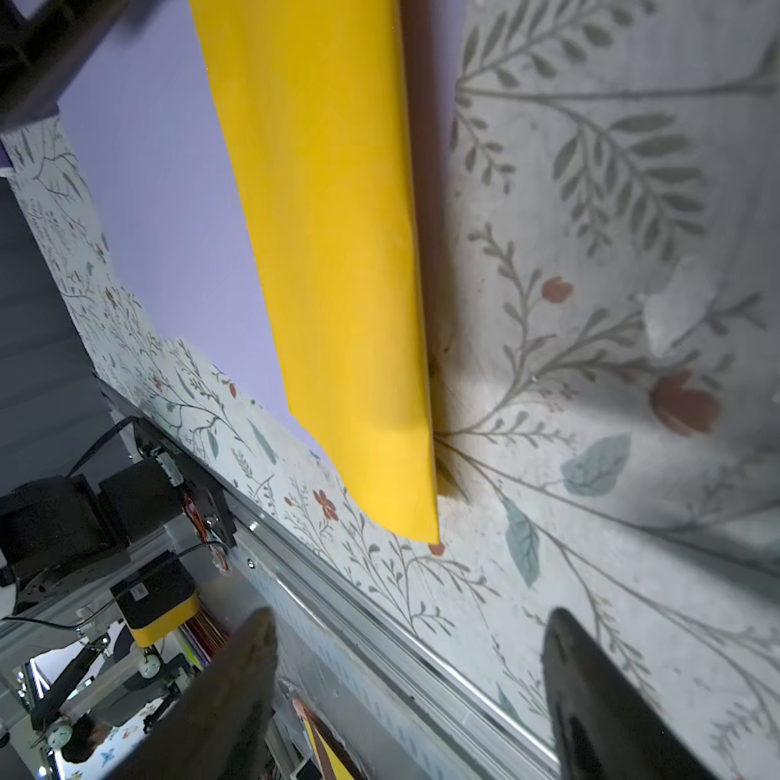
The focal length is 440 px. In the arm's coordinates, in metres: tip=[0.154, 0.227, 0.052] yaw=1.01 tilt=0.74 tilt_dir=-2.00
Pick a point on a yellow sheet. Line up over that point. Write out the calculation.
Yellow sheet: pixel (305, 60)
Going straight down, the gripper lands at: (530, 504)
Offset right in the picture ≈ -0.067 m
Offset up in the picture ≈ 0.099 m
Picture right, in the arm's axes = (cos(yaw), sin(yaw)) = (cos(1.01), sin(1.01)) = (0.532, 0.847)
Picture up, in the arm's axes = (-sin(yaw), cos(yaw)) = (-0.847, 0.532)
Move = offset right * picture right + offset up * picture up = -0.067 * (0.532, 0.847) + 0.099 * (-0.847, 0.532) = (-0.119, -0.004) m
Goal = tip + move = (0.154, 0.227) + (-0.119, -0.004) = (0.035, 0.223) m
Length of the move = sqrt((-0.119)^2 + (-0.004)^2) = 0.119 m
Lined up already (within 0.02 m)? 0.119 >= 0.02, so no
